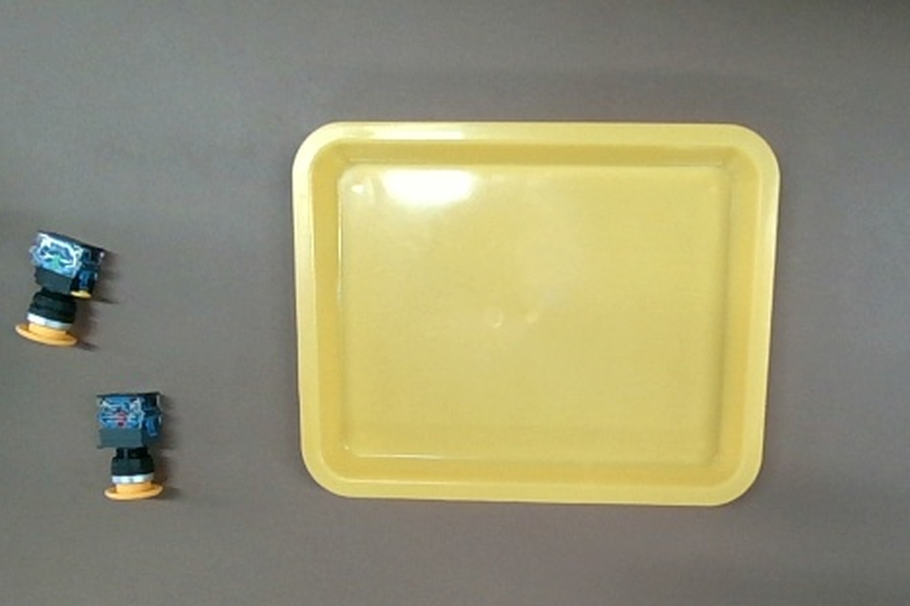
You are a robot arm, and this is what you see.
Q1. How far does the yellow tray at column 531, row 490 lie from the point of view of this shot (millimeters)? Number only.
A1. 548

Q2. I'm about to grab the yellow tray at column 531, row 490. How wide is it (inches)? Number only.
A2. 13

